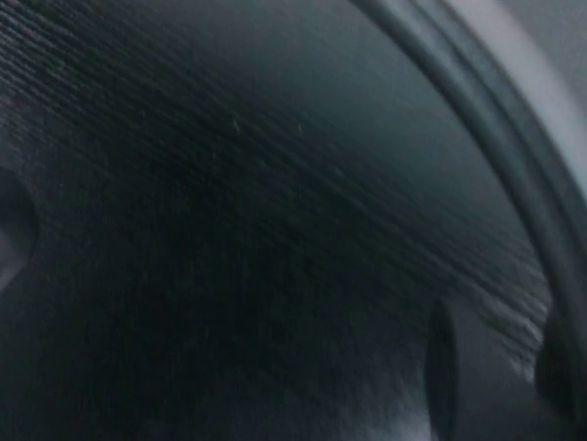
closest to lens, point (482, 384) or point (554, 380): Point (482, 384).
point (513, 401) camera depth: 8 centimeters.
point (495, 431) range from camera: 7 centimeters.
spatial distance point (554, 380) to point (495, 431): 4 centimeters.
